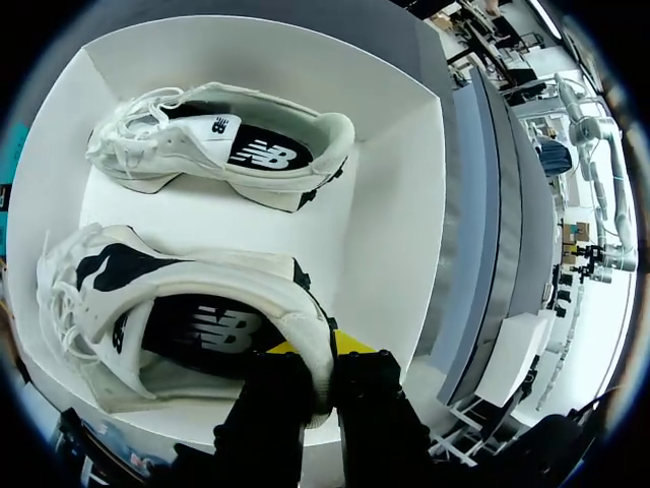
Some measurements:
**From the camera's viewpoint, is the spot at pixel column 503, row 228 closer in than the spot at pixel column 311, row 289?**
No

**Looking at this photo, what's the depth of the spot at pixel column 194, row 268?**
About 3.3 in

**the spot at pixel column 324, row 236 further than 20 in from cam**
No

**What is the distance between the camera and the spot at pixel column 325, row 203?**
About 10.0 in

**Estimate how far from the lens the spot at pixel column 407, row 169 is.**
About 6.8 in

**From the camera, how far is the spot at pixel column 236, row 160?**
About 6.8 in

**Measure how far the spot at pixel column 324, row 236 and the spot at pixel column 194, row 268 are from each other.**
About 7.2 in

